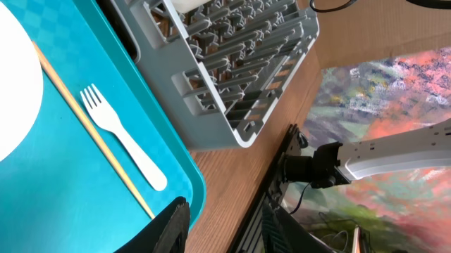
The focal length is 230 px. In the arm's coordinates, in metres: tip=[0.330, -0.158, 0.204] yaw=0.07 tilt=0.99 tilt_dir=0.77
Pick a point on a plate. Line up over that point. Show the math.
Plate: at (21, 71)
Spot straight below the gripper: (66, 173)
Error right in the image ≈ -0.044 m
Error up in the image ≈ 0.094 m
Image right, in the arm's axes = (cos(yaw), sin(yaw)) = (cos(0.07), sin(0.07)) = (0.998, 0.070)
Image up, in the arm's axes = (-sin(yaw), cos(yaw)) = (-0.070, 0.998)
Move = error right × image right + error up × image up = -0.044 × (0.998, 0.070) + 0.094 × (-0.070, 0.998) = (-0.050, 0.091) m
Target = tip + move = (0.330, -0.158) + (-0.050, 0.091) = (0.280, -0.067) m
Distance to move = √((-0.050)² + 0.091²) = 0.104 m
Lined up before the move (within 0.02 m)? 0.104 ≥ 0.02, so no
